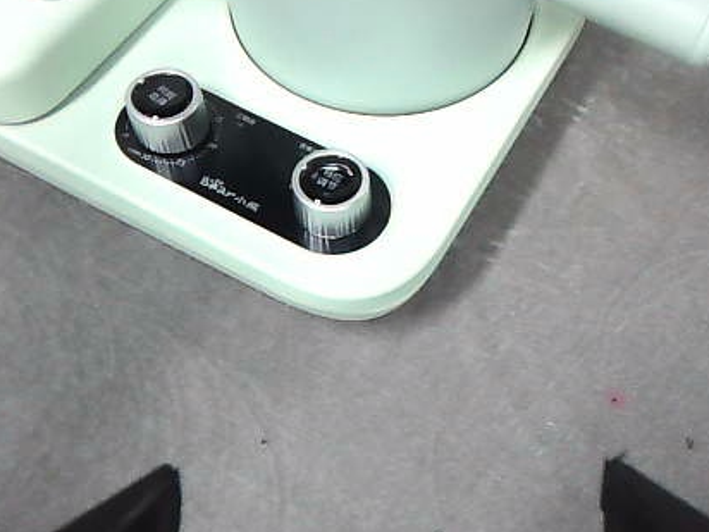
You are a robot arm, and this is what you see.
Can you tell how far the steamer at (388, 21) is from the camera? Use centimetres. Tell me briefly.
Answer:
The depth is 32.0 centimetres.
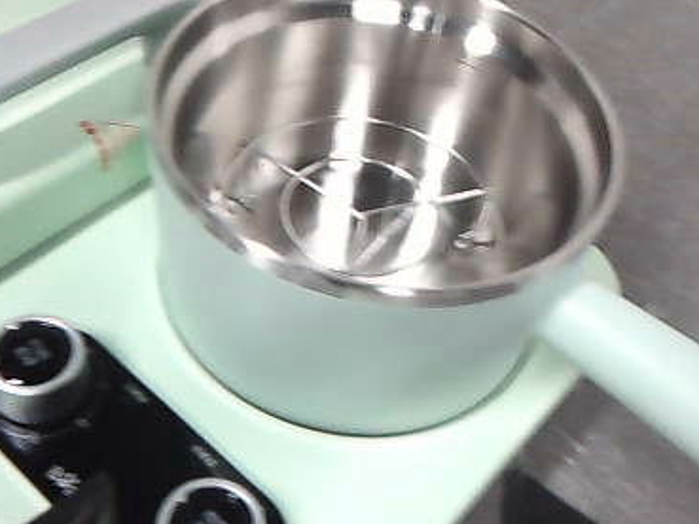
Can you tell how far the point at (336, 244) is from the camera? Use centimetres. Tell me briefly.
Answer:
The depth is 32.9 centimetres.
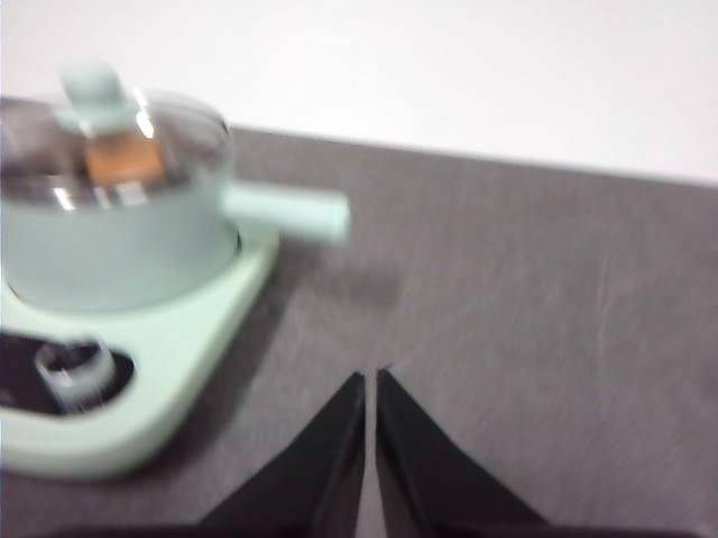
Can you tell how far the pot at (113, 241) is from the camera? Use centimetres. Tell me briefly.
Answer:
The depth is 28.5 centimetres.
